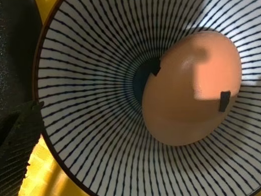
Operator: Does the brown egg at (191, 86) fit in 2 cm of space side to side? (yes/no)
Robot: no
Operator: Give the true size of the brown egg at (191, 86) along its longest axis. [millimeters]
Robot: 58 mm
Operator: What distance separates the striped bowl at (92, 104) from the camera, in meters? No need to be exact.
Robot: 0.16 m
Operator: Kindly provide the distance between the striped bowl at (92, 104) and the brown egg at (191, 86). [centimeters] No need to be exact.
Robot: 5 cm
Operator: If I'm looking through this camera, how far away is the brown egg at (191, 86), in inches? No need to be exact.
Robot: 6 in
